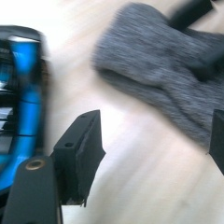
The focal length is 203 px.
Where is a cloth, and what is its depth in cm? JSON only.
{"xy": [172, 89], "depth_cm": 15.6}
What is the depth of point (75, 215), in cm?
13.0
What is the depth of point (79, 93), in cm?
17.5
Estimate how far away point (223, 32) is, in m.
0.246
